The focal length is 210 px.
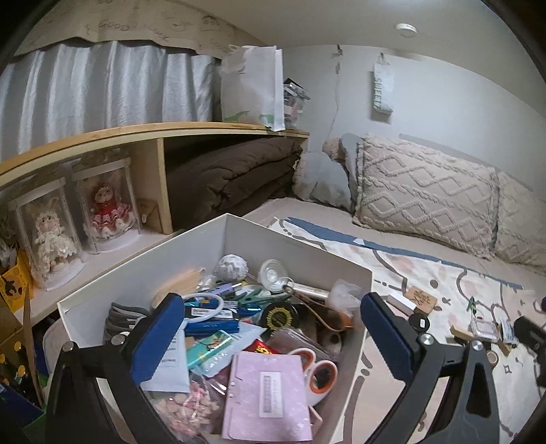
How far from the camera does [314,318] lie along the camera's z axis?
242mm

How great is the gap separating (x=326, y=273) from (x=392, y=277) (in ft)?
0.78

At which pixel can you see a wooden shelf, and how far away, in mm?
(154, 132), 372 mm

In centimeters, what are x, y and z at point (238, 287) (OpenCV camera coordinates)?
(-5.0, 8.1, 31.6)

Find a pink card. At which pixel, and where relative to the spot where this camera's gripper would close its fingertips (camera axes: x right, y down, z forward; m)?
(267,393), offset (-0.003, 0.097, 0.007)

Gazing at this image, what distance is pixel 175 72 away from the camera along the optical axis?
2.002ft

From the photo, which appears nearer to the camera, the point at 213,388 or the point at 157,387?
the point at 157,387

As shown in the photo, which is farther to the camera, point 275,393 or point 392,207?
point 392,207

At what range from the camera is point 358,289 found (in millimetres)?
263

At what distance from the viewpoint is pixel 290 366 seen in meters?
0.17

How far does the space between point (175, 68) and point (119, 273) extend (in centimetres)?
86.2

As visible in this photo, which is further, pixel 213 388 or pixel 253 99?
pixel 253 99

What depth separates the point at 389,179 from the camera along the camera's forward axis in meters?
0.67

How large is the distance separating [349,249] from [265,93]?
0.66m

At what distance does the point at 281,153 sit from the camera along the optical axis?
2.512ft

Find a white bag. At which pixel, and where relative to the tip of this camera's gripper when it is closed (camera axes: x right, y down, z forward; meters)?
(253, 89), offset (-0.068, -0.612, 0.561)

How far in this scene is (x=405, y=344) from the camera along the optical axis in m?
0.06

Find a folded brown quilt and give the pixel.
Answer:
(232, 175)

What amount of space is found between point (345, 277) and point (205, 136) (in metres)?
0.67

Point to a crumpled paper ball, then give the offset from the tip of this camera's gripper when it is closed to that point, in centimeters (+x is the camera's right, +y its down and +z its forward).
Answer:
(232, 267), offset (-5.8, 1.6, 18.7)

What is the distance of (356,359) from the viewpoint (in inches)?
6.03

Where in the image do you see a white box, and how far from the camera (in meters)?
(301, 250), 0.317 meters

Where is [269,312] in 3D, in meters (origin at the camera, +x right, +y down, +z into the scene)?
(-0.001, 0.095, 0.246)
